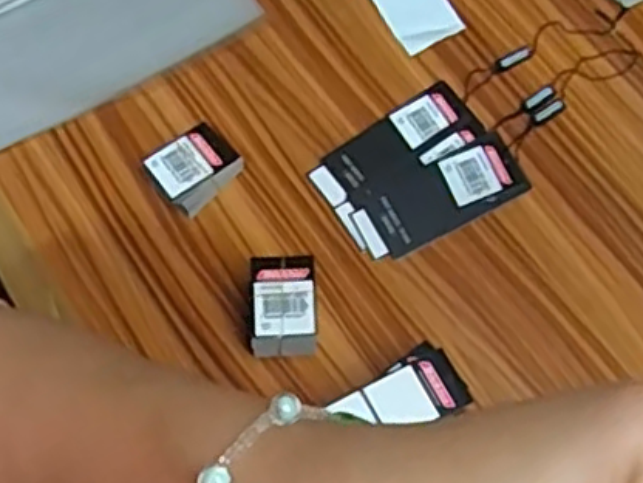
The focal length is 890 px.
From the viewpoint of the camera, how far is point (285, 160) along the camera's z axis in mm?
619

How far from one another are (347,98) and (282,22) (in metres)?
0.08

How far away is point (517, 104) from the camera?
0.63 m

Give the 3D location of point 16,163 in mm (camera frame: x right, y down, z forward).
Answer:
(-207, -53, 616)

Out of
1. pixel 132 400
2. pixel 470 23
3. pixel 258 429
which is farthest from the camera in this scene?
pixel 470 23

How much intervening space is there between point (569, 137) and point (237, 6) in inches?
10.24

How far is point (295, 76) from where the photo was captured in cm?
64.4

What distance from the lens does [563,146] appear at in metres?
0.62

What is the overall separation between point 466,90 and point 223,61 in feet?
0.57

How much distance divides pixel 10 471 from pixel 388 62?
0.45 m

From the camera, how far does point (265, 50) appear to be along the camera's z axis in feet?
2.14

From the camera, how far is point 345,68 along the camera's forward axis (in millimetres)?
648

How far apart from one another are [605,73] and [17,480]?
0.52 m

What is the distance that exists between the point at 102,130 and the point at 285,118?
0.412 ft

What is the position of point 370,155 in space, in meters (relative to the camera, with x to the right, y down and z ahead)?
(0.034, -0.059, 0.619)

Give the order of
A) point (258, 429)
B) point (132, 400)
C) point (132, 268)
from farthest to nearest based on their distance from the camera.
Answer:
point (132, 268) → point (132, 400) → point (258, 429)

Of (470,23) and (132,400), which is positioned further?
(470,23)

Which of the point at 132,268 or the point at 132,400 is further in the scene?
the point at 132,268

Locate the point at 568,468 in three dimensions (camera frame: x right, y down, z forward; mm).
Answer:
(44, 40, 155)

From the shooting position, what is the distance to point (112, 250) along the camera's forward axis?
23.16 inches

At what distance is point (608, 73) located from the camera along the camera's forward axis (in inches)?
25.52

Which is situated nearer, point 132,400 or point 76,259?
point 132,400

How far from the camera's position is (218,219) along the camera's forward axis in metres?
0.60
